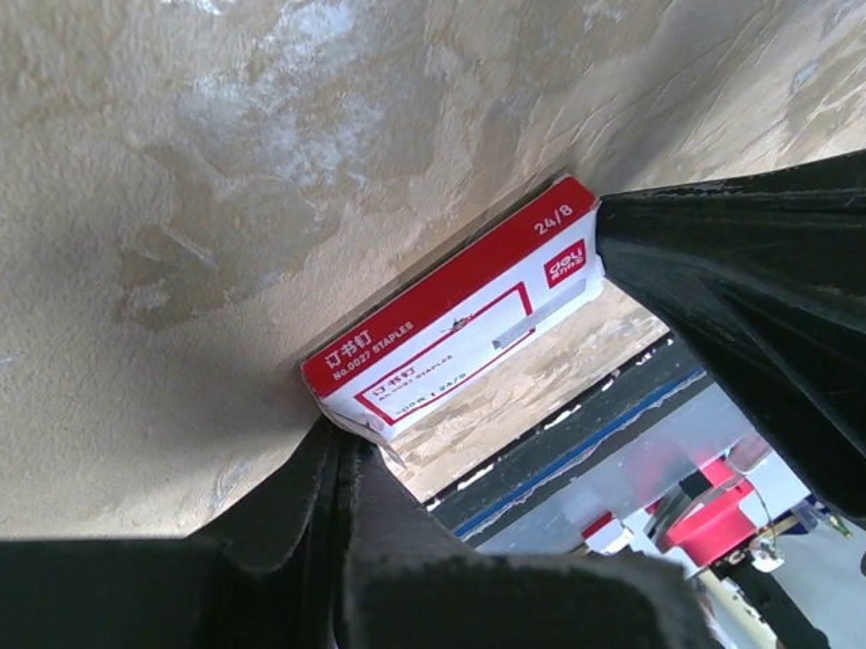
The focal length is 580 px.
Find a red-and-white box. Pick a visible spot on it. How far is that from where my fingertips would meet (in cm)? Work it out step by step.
Where the fingertips would meet: at (344, 425), depth ≈ 14.8 cm
Red-and-white box: at (520, 277), depth ≈ 12.1 cm
Ahead = object depth - fingertip depth = 12.1 - 14.8 = -2.7 cm
Right of the fingertips ≈ 3.8 cm
Down from the fingertips ≈ -3.5 cm
Total distance = √(ahead² + right² + down²) = √((-2.7)² + 3.8² + (-3.5)²) = 5.8 cm
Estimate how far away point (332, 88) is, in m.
0.079
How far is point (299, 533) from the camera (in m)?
0.074
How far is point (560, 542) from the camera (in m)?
0.508
